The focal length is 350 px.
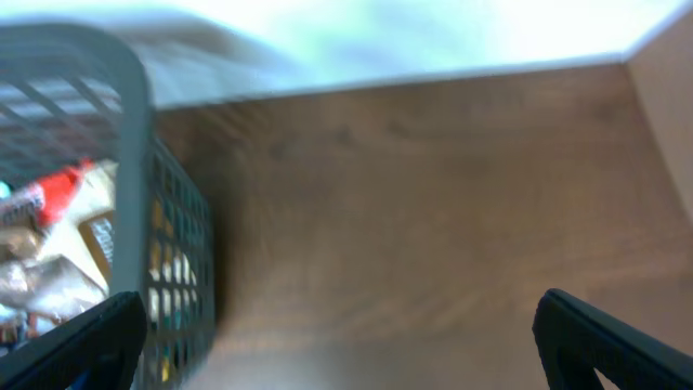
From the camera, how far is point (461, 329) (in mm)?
440

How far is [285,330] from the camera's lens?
1.442 feet

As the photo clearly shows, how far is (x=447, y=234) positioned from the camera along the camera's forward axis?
474mm

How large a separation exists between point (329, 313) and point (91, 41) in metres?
0.365

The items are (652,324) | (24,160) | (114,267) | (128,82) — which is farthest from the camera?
(652,324)

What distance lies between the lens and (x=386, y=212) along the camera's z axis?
1.582 feet

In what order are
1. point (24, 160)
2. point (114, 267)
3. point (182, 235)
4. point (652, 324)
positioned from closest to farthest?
point (114, 267), point (182, 235), point (24, 160), point (652, 324)

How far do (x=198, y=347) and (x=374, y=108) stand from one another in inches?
15.05

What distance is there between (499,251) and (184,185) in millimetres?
395

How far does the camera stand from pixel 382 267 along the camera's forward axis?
1.515ft

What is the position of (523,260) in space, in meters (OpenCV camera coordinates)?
(0.240, 0.089, 0.465)

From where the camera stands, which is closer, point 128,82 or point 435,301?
point 128,82

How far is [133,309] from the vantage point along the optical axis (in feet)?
0.297

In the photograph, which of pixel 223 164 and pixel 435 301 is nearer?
pixel 435 301

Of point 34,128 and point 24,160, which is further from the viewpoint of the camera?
point 24,160

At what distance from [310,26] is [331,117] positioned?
0.142m

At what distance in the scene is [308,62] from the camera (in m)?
0.470

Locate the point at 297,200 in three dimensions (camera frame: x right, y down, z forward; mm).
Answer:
(-64, 10, 486)

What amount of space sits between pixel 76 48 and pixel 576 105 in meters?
0.614

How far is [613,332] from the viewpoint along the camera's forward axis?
0.070 meters

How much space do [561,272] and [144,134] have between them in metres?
0.499

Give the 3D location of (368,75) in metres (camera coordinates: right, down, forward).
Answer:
(0.037, -0.174, 0.518)

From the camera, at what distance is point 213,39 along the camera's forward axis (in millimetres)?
406
